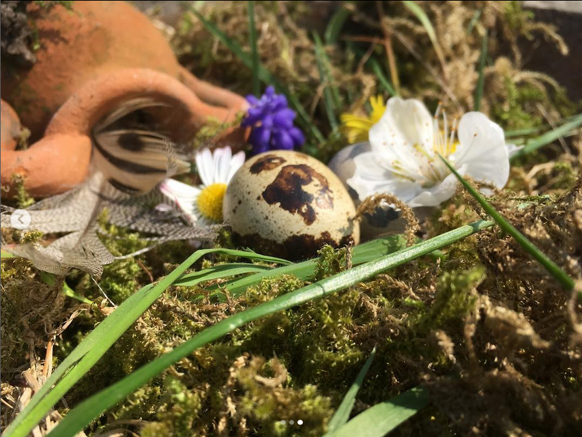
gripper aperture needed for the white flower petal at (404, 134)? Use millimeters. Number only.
15
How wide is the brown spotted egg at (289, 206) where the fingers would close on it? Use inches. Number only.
1.1
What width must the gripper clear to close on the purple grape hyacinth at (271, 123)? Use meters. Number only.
0.016
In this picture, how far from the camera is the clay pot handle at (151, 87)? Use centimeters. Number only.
18.8
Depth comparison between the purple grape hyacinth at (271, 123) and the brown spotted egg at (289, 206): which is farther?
purple grape hyacinth
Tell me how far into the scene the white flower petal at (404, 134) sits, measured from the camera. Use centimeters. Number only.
18.3
